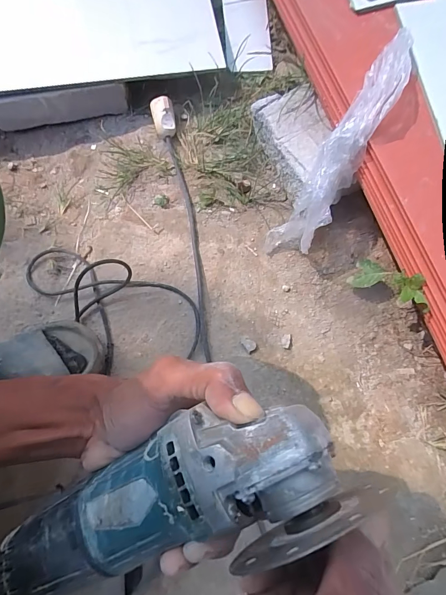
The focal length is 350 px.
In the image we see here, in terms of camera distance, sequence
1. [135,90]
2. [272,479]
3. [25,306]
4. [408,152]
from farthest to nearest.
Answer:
[135,90]
[25,306]
[408,152]
[272,479]

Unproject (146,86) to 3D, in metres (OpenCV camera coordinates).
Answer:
(-0.145, -0.402, 0.662)

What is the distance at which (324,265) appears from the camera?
25.08 inches

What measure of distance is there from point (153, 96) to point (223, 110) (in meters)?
0.14

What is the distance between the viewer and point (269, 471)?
16.4 centimetres

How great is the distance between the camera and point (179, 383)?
0.654 feet

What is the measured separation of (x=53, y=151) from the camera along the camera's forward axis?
2.366 feet

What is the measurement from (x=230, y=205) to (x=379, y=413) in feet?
1.45

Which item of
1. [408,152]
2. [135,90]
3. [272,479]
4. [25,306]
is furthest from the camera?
[135,90]

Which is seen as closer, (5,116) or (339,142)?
(339,142)

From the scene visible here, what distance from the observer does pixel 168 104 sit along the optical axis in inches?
26.47

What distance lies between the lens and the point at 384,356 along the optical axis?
1.948ft

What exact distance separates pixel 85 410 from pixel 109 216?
1.664 feet

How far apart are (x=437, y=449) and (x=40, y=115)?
0.91 metres

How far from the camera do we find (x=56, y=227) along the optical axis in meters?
0.66

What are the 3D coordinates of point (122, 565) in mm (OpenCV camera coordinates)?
(-57, 152, 197)

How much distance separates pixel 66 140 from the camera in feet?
2.33

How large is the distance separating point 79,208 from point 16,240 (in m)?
0.13

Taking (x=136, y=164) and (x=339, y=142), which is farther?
(x=136, y=164)

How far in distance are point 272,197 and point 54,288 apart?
16.63 inches

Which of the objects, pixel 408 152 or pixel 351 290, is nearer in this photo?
pixel 408 152

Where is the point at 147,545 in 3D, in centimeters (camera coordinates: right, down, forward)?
(-4.1, 13.4, 18.8)

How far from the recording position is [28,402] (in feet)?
0.77
